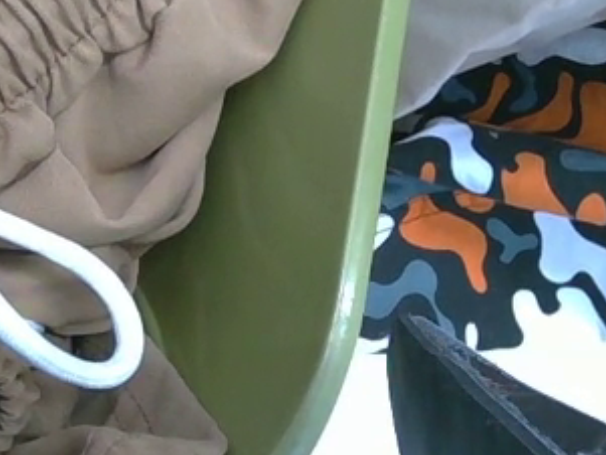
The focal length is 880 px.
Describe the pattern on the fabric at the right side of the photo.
Camouflage-style blotches
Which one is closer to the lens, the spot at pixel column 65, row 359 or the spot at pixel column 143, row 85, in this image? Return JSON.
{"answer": "spot at pixel column 65, row 359"}
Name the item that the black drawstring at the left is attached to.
The cord at the left is white, not black, and it lies on the tan gathered fabric.
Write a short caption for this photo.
Clothing lies inside and beside a plastic container in a close-up view from a gripper.
